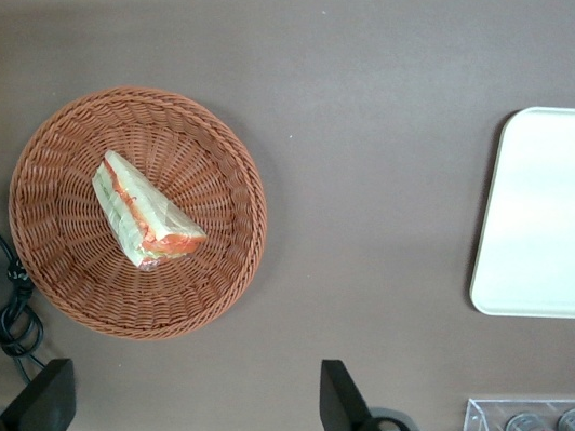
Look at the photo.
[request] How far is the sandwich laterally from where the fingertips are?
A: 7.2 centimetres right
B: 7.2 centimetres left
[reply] B
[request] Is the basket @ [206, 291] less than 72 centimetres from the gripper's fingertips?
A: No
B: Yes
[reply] B
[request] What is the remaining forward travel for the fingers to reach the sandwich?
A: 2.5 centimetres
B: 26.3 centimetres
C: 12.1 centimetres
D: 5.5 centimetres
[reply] B
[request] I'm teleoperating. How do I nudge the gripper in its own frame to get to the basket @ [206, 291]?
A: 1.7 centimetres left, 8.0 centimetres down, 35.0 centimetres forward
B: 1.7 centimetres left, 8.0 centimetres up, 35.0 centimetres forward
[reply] A
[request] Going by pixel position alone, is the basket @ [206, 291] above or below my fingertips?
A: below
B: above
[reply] B
